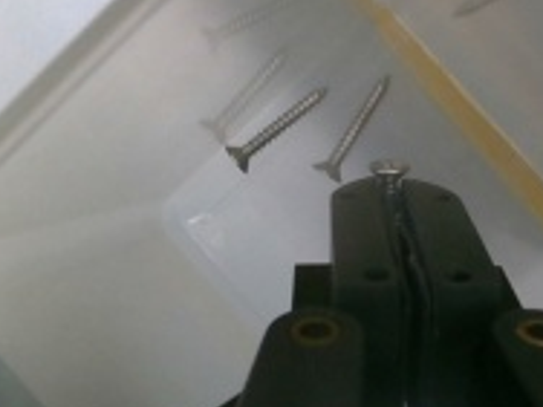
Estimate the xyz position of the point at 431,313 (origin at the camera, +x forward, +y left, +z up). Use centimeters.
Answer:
(8.0, -2.1, -1.4)

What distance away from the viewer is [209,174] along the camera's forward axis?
35.7 cm

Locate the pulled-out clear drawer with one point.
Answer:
[82,206]

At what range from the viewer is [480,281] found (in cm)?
7.9

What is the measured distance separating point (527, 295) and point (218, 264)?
0.17m

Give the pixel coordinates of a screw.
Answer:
(388, 168)

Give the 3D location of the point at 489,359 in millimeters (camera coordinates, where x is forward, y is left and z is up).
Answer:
(71, -26, -18)

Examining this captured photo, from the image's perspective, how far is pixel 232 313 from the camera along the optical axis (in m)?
0.36

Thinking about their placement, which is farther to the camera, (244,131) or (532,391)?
(244,131)

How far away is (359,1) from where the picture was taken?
335 millimetres

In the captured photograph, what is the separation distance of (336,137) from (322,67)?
0.04m

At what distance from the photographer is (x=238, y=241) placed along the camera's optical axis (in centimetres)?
35.7

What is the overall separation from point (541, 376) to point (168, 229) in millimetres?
313

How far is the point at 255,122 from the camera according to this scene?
1.152ft

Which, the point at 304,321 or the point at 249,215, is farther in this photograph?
the point at 249,215

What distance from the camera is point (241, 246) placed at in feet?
1.17

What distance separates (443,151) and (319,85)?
7.8 cm

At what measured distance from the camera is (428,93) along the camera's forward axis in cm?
33.8

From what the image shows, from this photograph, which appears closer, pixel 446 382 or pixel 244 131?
pixel 446 382
